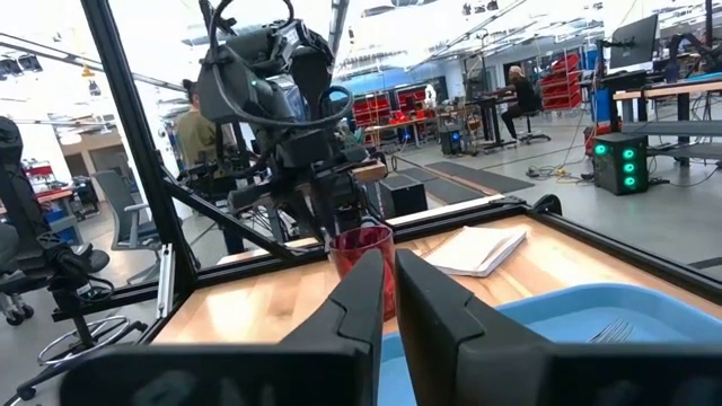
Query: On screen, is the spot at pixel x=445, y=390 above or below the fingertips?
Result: Below.
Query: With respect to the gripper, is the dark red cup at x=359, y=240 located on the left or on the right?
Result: Left.
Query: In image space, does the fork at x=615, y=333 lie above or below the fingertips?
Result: Below.
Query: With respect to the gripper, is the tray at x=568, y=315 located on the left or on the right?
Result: Right.
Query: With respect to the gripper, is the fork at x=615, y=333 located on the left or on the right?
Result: Right.
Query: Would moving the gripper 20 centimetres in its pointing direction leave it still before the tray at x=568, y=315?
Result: Yep.
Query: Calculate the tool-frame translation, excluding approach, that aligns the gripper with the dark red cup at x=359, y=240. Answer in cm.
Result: Left: 1.3 centimetres / down: 16.2 centimetres.
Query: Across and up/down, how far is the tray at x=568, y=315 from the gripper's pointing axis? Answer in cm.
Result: Right: 22.5 centimetres / down: 21.3 centimetres.
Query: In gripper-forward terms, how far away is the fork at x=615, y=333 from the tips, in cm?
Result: About 20.3 centimetres.
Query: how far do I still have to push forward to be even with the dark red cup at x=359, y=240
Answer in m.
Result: About 0.333 metres.
